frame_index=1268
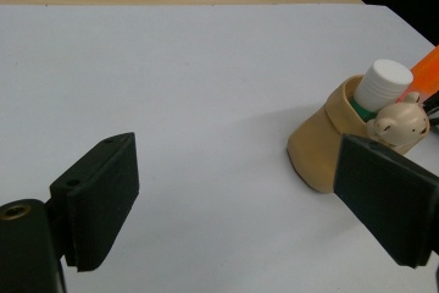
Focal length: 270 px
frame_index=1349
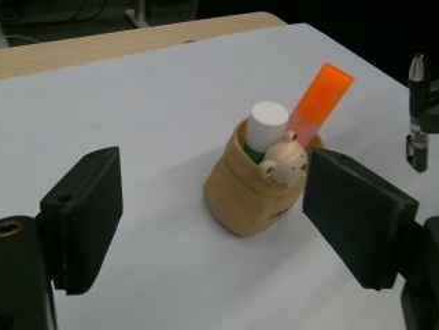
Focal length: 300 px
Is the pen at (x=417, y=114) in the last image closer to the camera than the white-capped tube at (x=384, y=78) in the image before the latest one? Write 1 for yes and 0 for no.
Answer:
0
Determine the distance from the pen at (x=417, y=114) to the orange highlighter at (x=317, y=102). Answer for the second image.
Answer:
2.7 inches
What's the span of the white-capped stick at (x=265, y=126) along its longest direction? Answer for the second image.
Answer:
1.6 inches
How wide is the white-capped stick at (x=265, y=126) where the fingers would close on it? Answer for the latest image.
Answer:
0.9 inches
